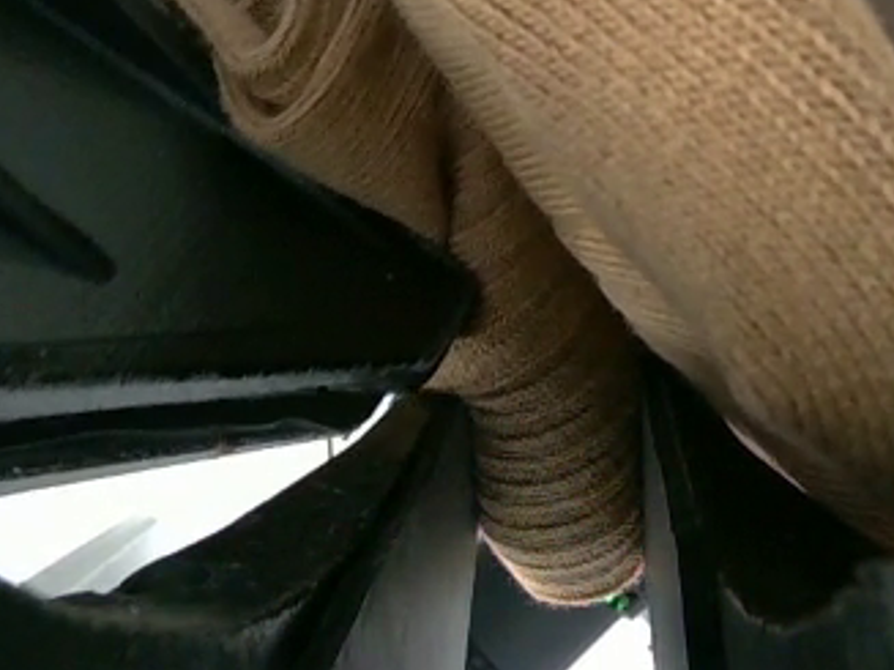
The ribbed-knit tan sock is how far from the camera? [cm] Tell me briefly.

About 8.1 cm from the camera.

